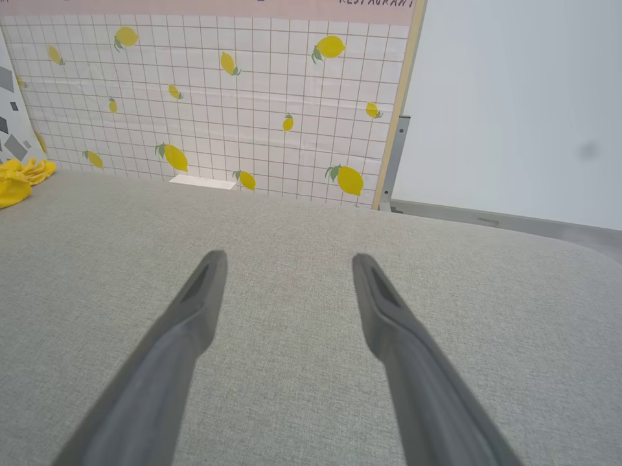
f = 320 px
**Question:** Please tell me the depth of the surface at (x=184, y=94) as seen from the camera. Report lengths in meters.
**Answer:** 0.929 m.

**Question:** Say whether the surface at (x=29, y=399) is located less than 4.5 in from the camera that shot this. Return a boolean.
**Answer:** False

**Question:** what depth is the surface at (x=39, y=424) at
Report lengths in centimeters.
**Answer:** 20.3 cm.

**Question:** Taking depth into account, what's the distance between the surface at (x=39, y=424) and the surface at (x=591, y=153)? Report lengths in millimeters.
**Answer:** 1394 mm.

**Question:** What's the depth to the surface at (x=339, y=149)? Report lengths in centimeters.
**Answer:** 95.5 cm.

